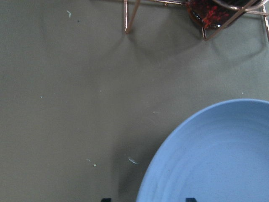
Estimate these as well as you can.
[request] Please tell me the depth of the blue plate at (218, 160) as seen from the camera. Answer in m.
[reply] Somewhere near 0.195m.
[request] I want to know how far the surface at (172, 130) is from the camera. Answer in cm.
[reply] Roughly 19.3cm from the viewpoint.
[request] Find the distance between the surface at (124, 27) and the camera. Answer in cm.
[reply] It's roughly 20.4cm from the lens.
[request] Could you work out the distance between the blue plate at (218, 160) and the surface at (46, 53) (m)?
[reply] The distance is about 0.197m.
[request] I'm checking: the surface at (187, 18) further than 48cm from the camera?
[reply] Nope.
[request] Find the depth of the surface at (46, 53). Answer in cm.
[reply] It's about 18.4cm away.
